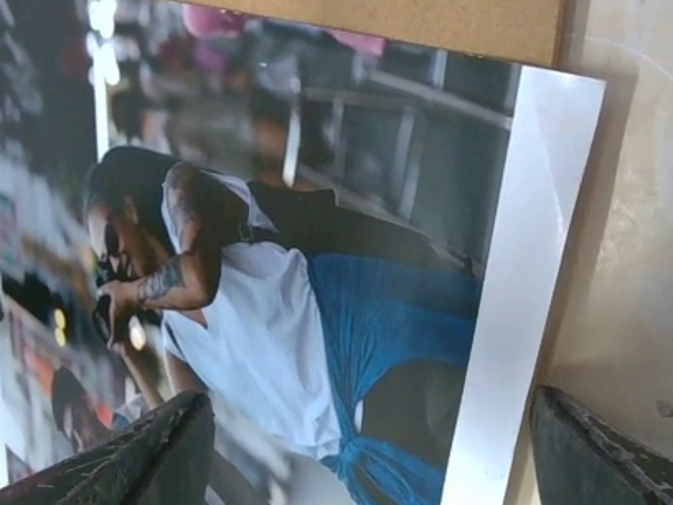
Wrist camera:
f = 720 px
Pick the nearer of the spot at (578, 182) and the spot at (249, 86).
the spot at (578, 182)

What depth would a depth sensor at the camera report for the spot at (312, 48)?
about 17.4 cm

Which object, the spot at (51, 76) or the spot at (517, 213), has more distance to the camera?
the spot at (51, 76)

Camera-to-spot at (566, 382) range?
about 14.1 cm

